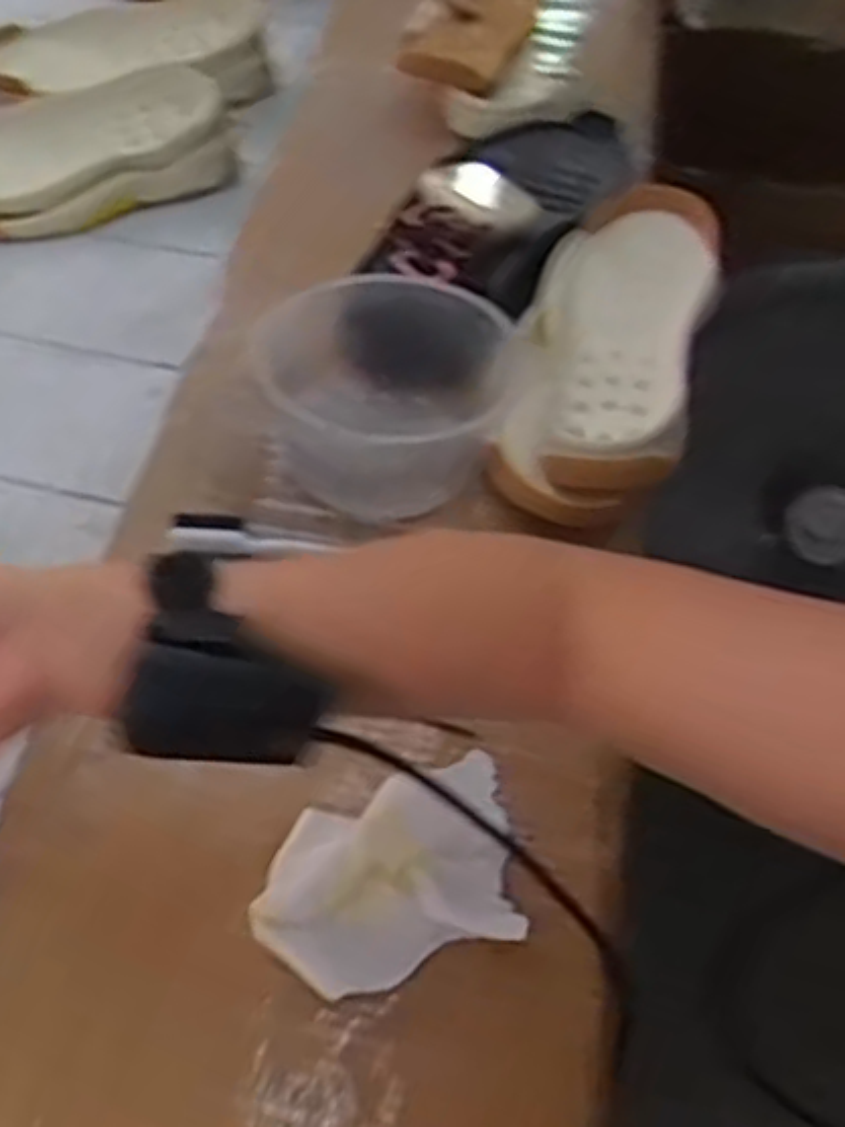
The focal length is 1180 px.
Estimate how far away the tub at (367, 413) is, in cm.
64.0
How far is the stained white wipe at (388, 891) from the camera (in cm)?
48.9
